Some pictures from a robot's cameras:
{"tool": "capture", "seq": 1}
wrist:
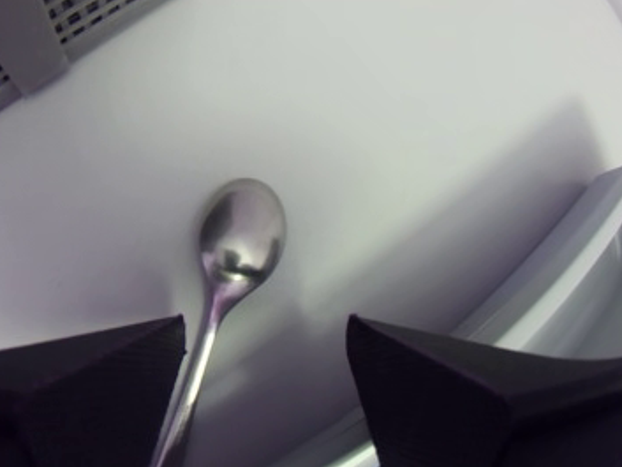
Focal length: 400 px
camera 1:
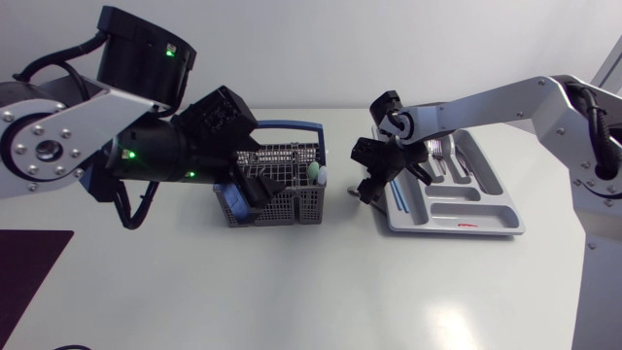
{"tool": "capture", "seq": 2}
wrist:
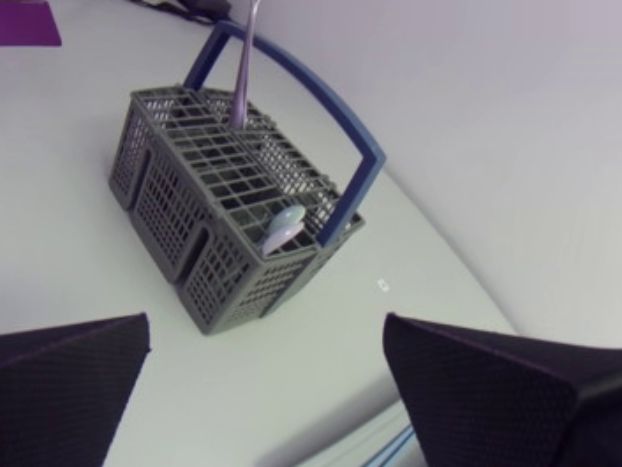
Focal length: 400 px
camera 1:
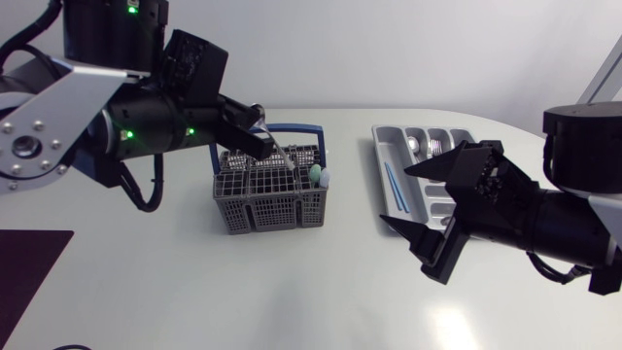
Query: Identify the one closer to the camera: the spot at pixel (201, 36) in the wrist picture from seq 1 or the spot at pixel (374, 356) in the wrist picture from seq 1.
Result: spot at pixel (374, 356) in the wrist picture from seq 1
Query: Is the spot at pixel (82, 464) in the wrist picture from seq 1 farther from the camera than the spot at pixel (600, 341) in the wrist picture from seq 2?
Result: no
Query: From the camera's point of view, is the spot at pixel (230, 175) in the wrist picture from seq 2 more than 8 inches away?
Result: yes
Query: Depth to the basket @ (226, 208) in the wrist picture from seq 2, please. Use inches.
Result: 12.2
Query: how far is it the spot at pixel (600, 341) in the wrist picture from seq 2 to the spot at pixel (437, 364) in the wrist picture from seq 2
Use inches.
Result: 28.0
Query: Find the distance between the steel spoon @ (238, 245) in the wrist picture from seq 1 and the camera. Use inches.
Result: 4.9
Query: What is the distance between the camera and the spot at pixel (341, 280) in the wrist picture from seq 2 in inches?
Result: 19.7
